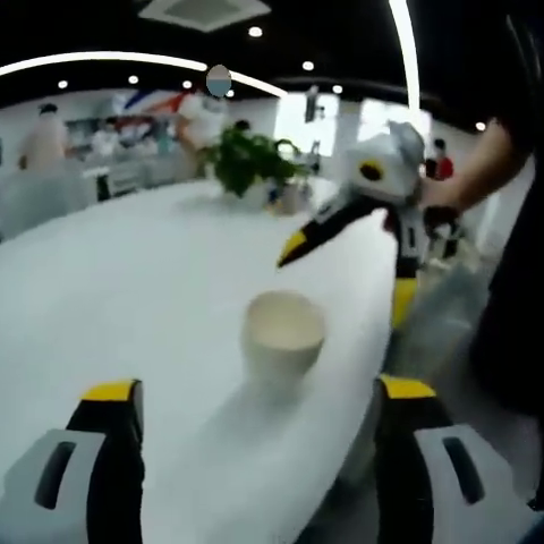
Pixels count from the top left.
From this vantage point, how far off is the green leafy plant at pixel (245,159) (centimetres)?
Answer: 69.6 centimetres.
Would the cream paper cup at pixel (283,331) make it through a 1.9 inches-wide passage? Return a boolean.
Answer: False
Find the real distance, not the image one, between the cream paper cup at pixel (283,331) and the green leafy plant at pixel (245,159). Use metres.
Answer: 0.655 metres.
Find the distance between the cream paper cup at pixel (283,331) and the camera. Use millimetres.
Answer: 196 millimetres.
